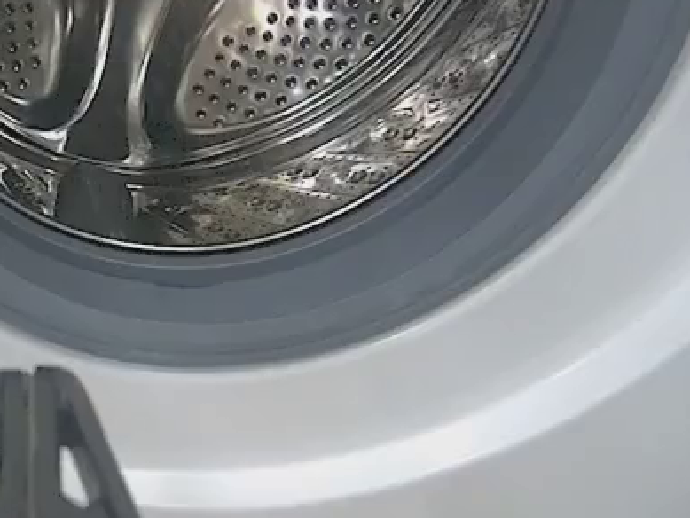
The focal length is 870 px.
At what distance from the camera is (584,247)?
42.2cm

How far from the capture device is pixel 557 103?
399mm

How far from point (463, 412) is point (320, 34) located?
15.23 inches

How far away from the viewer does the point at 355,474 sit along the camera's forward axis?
0.46 metres

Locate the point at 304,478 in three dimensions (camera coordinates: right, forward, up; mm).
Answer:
(-20, 457, -112)

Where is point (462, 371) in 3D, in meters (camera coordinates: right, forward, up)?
(0.051, 0.447, -0.054)

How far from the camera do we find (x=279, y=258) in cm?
46.3

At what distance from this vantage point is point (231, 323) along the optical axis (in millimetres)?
410

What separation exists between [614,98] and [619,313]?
104 mm

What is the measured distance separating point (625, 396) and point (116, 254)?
249 millimetres

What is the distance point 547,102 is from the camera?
40.6 cm

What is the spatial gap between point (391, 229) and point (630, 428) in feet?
0.47

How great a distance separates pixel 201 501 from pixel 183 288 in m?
0.11

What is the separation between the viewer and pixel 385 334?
430mm

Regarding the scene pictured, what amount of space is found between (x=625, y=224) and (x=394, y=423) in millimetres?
134

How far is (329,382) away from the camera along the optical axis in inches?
17.24

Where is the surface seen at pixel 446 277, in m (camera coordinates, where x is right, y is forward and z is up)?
(0.040, 0.414, -0.009)

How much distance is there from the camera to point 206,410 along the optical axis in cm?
43.3
